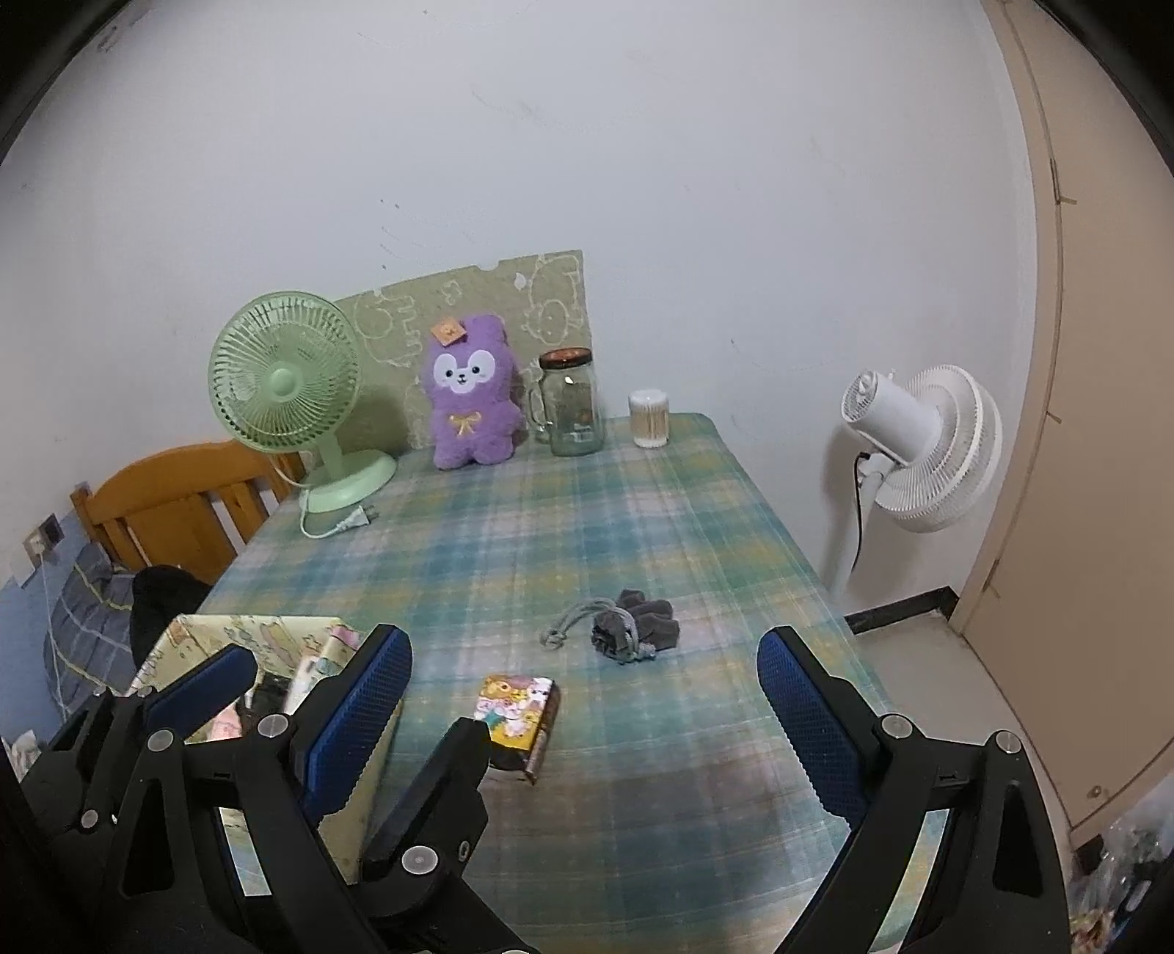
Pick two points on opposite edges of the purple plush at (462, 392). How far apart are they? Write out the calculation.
Actual size ≈ 11.9 cm
Opposite edges: (429, 398), (510, 385)
Apparent size = √((510 - 429)² + (398 - 385)²) = 82 px
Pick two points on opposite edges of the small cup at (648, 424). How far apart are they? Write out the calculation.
Actual size ≈ 8.2 cm
Opposite edges: (648, 389), (648, 448)
Apparent size = 448 - 389 = 59 px
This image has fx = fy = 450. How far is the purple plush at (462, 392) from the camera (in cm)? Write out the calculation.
Distance from the camera = focal length × actual size / apparent size = 450 × 11.9 / 82 = 65.3 cm
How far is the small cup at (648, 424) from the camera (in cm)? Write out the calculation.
Distance from the camera = focal length × actual size / apparent size = 450 × 8.2 / 59 = 62.5 cm
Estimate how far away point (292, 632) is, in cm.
25.5
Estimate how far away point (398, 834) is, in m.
0.065
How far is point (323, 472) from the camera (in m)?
0.657
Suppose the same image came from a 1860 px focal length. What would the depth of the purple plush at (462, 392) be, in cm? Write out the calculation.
Distance from the camera = focal length × actual size / apparent size = 1860 × 11.9 / 82 = 269.9 cm
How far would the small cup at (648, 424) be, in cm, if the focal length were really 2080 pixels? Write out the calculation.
Distance from the camera = focal length × actual size / apparent size = 2080 × 8.2 / 59 = 289.1 cm
